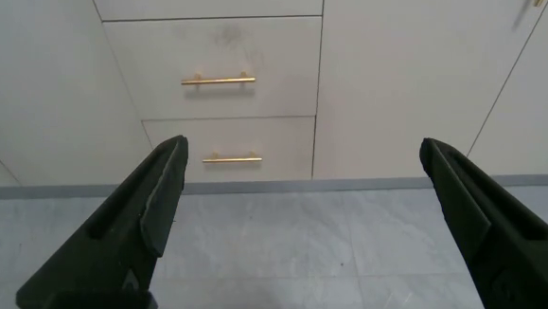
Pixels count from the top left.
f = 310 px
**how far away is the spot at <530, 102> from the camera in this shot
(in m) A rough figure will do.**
About 0.75 m

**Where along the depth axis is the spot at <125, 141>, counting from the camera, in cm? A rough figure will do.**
About 84 cm

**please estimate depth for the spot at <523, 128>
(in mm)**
About 804 mm

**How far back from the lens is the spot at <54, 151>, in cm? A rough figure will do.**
About 87 cm

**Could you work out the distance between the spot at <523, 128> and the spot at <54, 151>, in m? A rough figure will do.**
About 1.29 m

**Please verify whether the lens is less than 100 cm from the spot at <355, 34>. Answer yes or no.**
Yes

